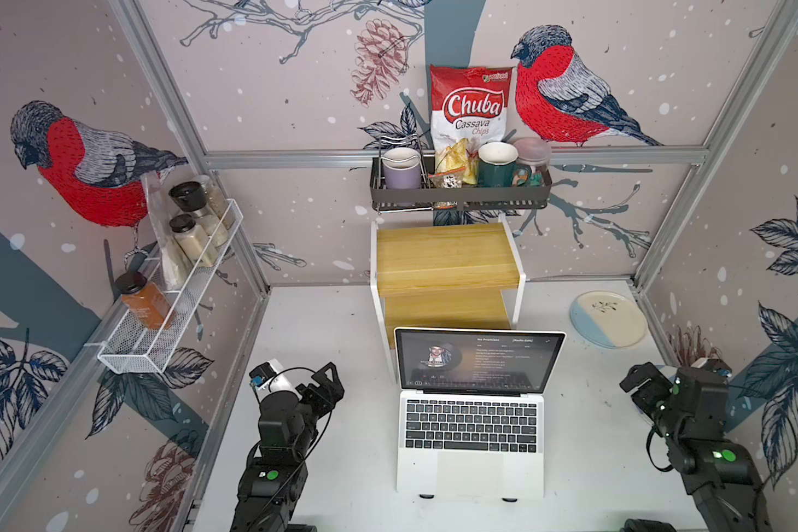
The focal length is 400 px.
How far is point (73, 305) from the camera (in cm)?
63.5
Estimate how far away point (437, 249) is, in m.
0.84
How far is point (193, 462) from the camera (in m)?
0.93
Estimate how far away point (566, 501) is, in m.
0.84
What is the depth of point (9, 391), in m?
0.53
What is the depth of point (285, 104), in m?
0.88
